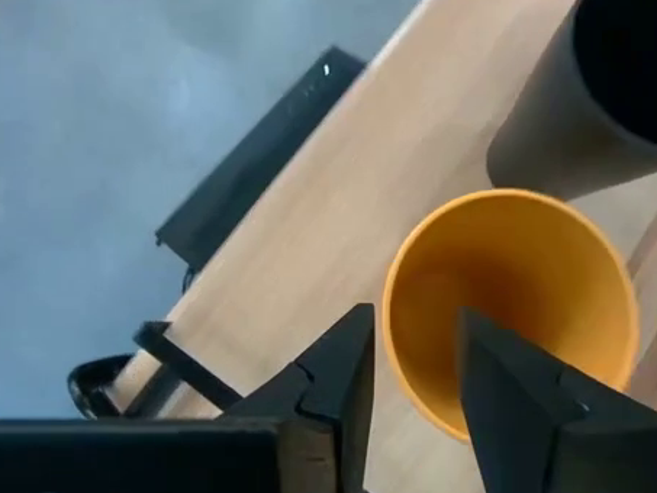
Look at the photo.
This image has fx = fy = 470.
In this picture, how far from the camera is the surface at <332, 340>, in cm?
The surface at <332, 340> sits about 8.5 centimetres away.
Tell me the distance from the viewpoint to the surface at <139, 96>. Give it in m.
Roughly 1.357 metres from the viewpoint.
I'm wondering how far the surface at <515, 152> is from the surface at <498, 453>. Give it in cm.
I get 18.9 centimetres.
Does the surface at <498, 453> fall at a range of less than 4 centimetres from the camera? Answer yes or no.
No
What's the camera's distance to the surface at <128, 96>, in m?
Approximately 1.358 metres.
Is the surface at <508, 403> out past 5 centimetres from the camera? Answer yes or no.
Yes
